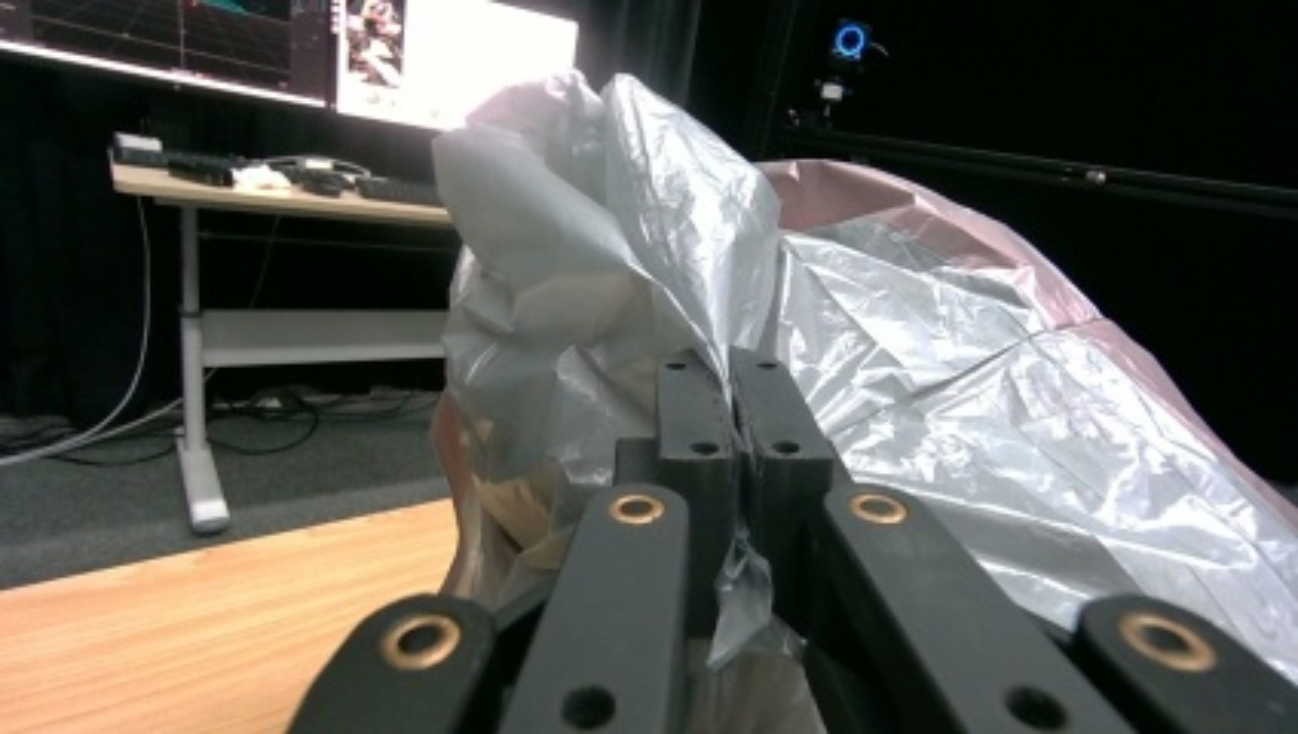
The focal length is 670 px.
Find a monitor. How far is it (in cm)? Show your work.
Location: (430, 53)
Edge pixels: (338, 65), (570, 65)
Span in pixels = 570 - 338 = 232 px
Actual span ≈ 57.4 cm
Distance from the camera = focal length · actual span / span in pixels = 670 · 57.4 / 232 = 165.8 cm
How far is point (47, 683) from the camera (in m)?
0.356
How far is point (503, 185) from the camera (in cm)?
14.6
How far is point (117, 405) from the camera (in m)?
1.691
